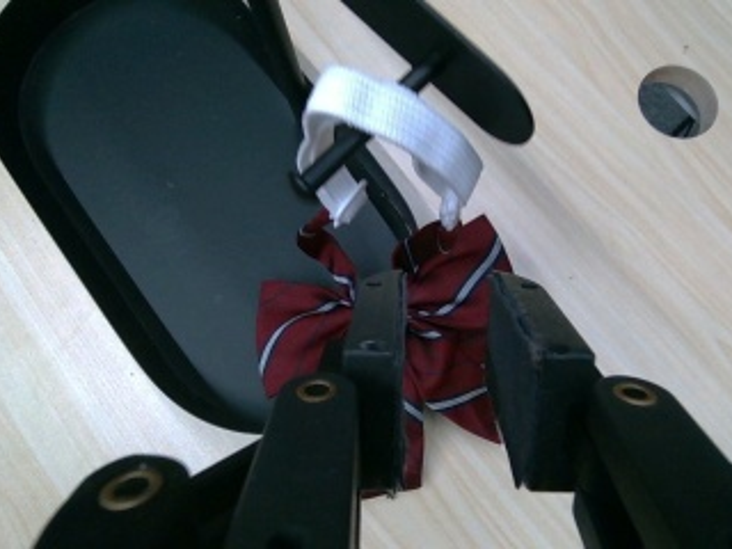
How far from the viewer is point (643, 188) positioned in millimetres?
283

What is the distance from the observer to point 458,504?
25.5cm

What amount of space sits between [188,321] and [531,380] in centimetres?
24.0

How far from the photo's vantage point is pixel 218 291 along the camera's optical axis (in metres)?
0.28

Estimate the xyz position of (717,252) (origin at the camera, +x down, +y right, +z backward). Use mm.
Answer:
(-13, 203, -273)

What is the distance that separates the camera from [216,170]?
295mm

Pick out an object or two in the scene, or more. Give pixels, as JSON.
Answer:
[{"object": "red striped bow tie", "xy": [433, 312]}]

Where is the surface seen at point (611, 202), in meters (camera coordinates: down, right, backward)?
(-0.042, 0.144, -0.282)

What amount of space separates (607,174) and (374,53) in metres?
0.16

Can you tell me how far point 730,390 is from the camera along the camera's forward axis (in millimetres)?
258

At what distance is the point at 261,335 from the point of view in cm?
24.9

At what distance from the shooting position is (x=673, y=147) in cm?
28.7

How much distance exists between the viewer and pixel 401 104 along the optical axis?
0.10 meters

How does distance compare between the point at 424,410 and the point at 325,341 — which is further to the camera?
the point at 424,410

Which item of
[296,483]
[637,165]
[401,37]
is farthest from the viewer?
[637,165]

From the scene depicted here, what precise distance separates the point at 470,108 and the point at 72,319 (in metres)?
0.26

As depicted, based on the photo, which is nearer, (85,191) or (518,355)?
(518,355)

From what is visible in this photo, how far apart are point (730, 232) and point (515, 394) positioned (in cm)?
27.4
